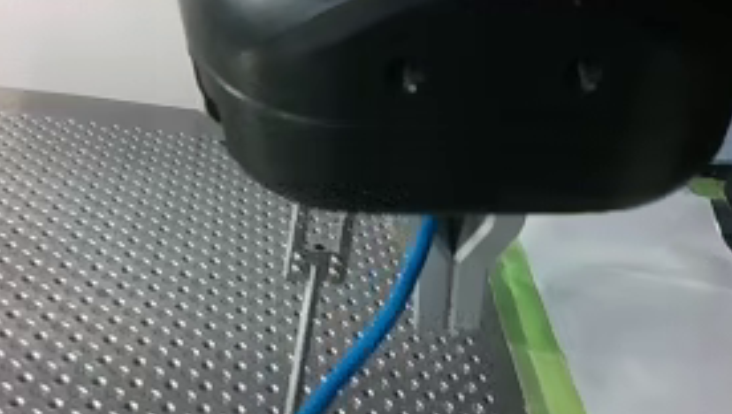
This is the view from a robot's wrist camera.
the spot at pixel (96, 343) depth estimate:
0.50 meters.
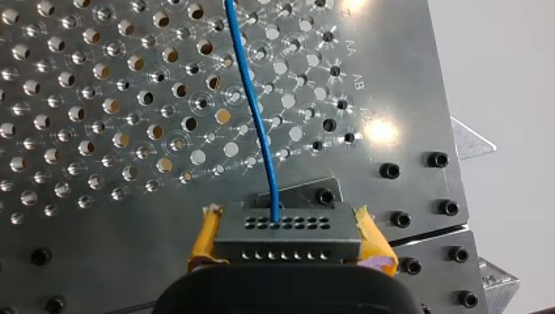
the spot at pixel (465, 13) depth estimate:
0.25 meters.
